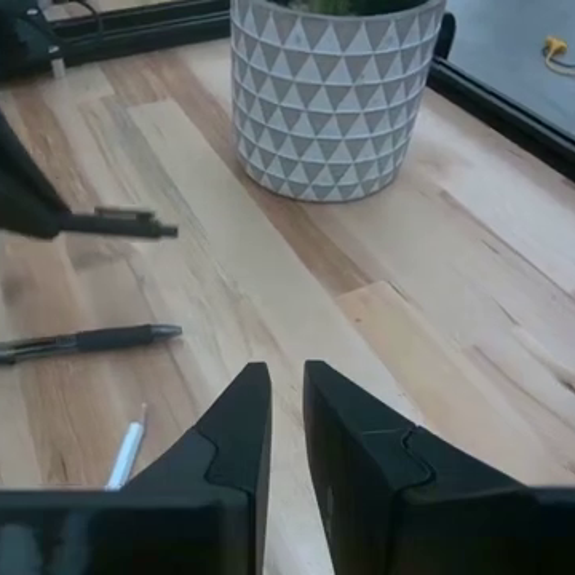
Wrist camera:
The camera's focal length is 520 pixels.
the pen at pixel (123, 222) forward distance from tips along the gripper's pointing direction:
16 cm
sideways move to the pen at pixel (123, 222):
7 cm left
